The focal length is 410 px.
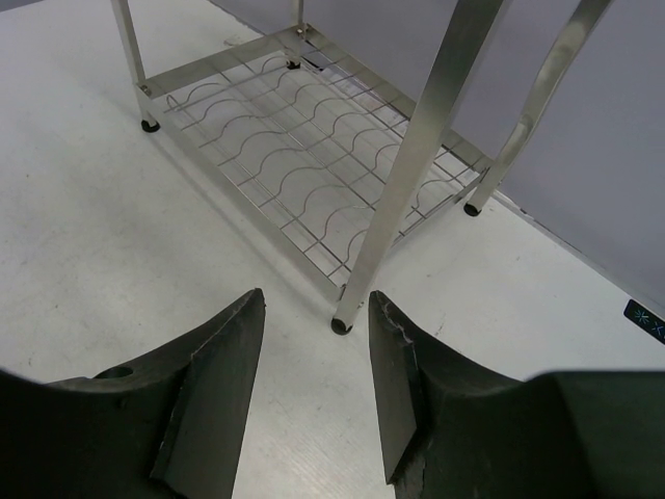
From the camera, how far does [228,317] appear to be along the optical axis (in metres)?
0.113

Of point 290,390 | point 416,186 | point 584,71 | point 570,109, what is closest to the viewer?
point 416,186

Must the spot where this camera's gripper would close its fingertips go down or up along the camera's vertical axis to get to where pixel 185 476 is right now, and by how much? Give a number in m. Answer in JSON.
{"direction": "down", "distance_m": 0.024}

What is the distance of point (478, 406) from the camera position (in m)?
0.044

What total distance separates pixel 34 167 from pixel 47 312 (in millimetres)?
204

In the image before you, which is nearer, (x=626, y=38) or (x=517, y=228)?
(x=626, y=38)

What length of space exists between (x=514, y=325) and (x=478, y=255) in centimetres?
10.0

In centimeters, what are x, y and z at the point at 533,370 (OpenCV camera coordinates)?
(22.3, 12.7, 44.8)

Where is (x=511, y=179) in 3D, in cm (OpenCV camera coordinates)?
(26.5, -11.3, 59.9)

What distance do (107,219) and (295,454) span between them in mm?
335

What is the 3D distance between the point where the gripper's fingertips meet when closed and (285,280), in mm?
317

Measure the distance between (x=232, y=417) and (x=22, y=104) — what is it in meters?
0.644

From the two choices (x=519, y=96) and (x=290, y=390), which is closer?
(x=290, y=390)

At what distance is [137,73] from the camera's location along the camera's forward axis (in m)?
0.481

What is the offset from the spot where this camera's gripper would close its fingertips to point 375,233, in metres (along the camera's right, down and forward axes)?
(0.038, -0.033, 0.157)

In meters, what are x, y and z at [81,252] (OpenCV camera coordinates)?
(-0.276, -0.004, 0.443)

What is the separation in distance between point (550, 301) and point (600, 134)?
21.1 cm

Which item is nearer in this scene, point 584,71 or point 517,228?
point 584,71

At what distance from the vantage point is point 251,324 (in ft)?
0.416

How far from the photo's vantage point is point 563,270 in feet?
1.747

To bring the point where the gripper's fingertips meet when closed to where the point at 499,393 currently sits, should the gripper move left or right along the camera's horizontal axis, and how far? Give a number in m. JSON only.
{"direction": "right", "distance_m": 0.023}

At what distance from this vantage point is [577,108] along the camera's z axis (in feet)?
1.599

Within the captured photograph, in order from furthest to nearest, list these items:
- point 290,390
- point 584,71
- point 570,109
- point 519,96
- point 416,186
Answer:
1. point 519,96
2. point 570,109
3. point 584,71
4. point 290,390
5. point 416,186

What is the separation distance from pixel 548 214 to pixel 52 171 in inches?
26.19

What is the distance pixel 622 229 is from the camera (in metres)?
0.527

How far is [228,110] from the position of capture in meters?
0.596

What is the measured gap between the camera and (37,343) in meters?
0.385
